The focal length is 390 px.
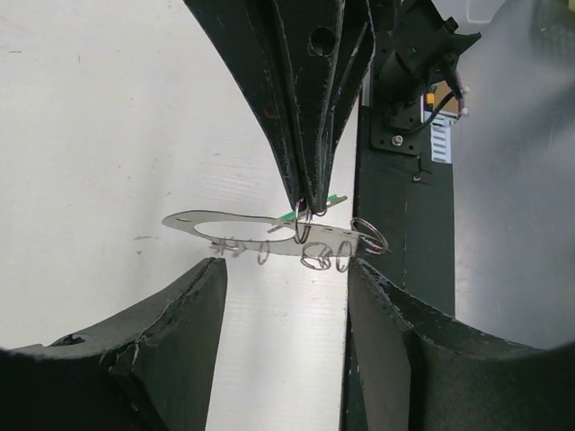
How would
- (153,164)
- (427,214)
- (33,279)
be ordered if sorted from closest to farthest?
(33,279) → (153,164) → (427,214)

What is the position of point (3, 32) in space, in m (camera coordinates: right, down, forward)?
(-0.332, -0.213, 0.453)

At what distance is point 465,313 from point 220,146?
1.163ft

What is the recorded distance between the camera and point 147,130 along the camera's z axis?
453mm

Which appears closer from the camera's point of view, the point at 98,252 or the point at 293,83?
the point at 293,83

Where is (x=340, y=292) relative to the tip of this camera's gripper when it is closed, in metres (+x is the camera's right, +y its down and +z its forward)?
(0.060, 0.068, 0.293)

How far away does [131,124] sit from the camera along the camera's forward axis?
0.451m

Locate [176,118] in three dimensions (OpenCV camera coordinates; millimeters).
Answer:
(-131, -115, 463)

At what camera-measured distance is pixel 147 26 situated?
1.602 feet

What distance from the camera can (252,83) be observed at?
0.447 feet

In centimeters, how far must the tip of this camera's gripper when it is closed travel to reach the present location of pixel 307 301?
29.5

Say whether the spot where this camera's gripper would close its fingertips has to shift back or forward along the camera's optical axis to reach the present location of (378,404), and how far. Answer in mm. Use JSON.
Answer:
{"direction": "back", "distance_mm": 52}

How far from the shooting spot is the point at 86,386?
0.050 meters

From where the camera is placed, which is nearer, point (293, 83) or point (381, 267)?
point (293, 83)

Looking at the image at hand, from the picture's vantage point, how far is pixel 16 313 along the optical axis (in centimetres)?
37.9

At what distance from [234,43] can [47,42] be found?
45.2 centimetres

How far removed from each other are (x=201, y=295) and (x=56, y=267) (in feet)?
1.182

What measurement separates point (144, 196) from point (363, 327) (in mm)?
368

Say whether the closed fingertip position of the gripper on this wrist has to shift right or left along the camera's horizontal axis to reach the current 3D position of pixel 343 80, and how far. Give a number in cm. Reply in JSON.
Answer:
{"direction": "right", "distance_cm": 2.3}

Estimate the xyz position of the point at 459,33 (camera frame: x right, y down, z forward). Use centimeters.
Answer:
(17.8, -18.8, 40.0)

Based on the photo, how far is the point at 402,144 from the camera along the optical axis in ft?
1.652

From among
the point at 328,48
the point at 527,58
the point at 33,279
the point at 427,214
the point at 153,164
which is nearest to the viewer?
the point at 328,48

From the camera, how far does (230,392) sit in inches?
15.54

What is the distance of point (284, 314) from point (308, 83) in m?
0.331

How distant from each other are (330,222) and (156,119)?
0.776ft

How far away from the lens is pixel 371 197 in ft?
1.579

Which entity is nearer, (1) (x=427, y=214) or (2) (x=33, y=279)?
(2) (x=33, y=279)
